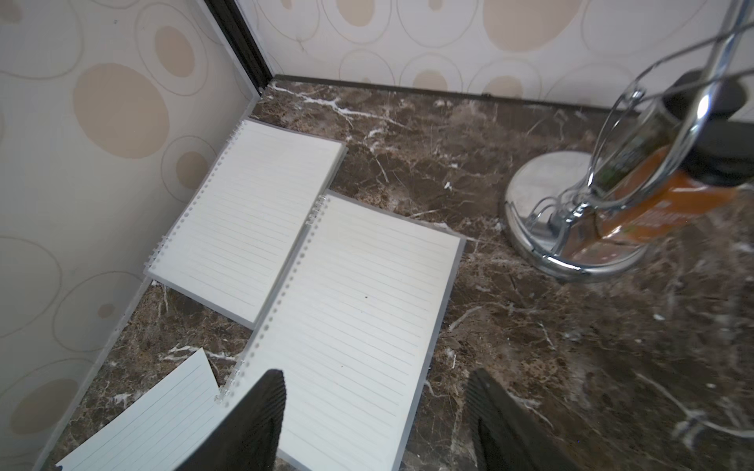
Prompt: 30 centimeters forward along the gripper axis — would that still leave it short of the chrome stand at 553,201? Format: JSON
Response: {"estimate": false}

Prompt: Is the fingertip distance to the lined page at 221,259 shorter than 52 centimeters? Format: JSON
Response: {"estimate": true}

Prompt: What's the sideways correction so the jaws line up with the chrome stand? I need it in cm. Format: JSON Use signs: + is right.
Response: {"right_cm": 19.5}

